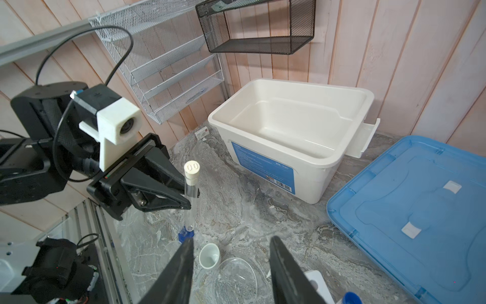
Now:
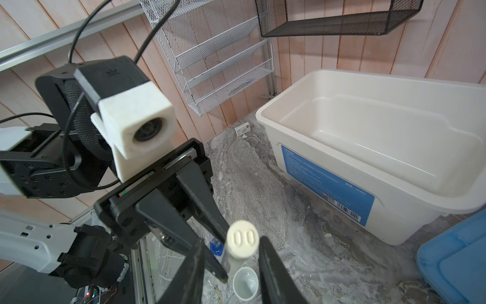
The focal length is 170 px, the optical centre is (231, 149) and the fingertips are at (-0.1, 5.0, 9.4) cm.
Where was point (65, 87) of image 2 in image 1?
[43, 104]
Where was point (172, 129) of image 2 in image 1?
[139, 125]
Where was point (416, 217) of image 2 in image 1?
[315, 177]
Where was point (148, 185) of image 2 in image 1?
[126, 167]
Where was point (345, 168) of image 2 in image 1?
[273, 152]
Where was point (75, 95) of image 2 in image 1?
[53, 110]
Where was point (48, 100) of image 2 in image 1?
[23, 116]
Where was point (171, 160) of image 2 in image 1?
[138, 150]
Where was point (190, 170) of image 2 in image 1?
[154, 152]
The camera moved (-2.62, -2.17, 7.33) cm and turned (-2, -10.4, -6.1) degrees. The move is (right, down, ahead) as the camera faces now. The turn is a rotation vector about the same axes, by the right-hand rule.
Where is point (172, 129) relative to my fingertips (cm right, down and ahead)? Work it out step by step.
Match in image 1: (139, 125)
Lens distortion: small, but non-square pixels can throw off triangulation
Estimated depth ≈ 10.7 cm
Right of the camera ≈ -3.7 cm
Down from the camera ≈ -1.1 cm
Offset = (right, down, depth) - fingertips = (-3.7, -1.1, 10.7) - (-0.1, 5.0, 9.4) = (-3.6, -6.1, 1.3) cm
Between the fingers? no
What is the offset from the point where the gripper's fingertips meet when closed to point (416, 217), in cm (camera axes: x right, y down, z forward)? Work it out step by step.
Match in image 1: (315, 177)
Lens distortion: small
Corrected for the turn = (315, 177) rotated by (2, 10.4, 6.1) degrees = (353, 185)
Parallax in x = 353 - 416 = -63 px
Pixels from centre = 353 - 231 = 122 px
Depth = (focal length * move right - pixels from centre * move ahead) / parallax = (170 * (-2.62) - 122 * 7.33) / (-63) = (-445.4 - 894.26) / (-63) = -1339.66 / (-63) = 21.3 cm
Right of the camera ≈ 23.3 cm
Down from the camera ≈ 8.1 cm
Offset = (right, down, depth) - fingertips = (23.3, 8.1, 21.3) - (-0.1, 5.0, 9.4) = (23.4, 3.1, 11.9) cm
Between the fingers? no
